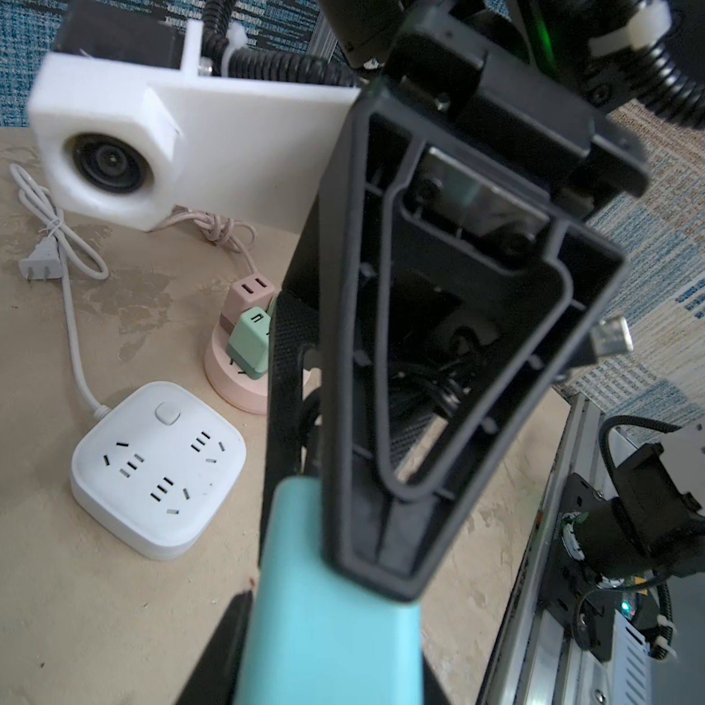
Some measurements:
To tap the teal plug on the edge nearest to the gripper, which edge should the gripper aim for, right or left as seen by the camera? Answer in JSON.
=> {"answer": "right"}
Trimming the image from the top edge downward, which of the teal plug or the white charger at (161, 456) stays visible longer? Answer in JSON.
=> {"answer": "the white charger"}
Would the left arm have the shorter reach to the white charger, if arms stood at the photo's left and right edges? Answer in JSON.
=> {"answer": "yes"}
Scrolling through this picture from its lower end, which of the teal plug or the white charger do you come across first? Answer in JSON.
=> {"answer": "the white charger"}
